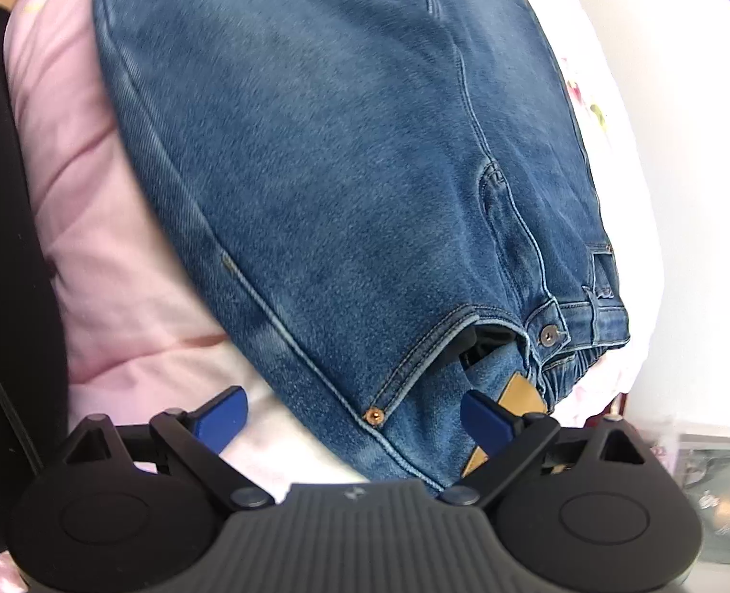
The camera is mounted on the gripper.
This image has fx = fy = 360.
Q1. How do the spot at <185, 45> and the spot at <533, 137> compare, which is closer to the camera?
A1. The spot at <185, 45>.

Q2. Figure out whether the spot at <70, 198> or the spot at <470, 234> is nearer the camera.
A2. The spot at <70, 198>.

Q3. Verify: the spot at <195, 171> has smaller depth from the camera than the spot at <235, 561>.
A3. No.

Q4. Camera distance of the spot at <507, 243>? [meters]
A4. Roughly 0.26 m.

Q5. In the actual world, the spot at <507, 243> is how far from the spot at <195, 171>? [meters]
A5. Roughly 0.22 m.

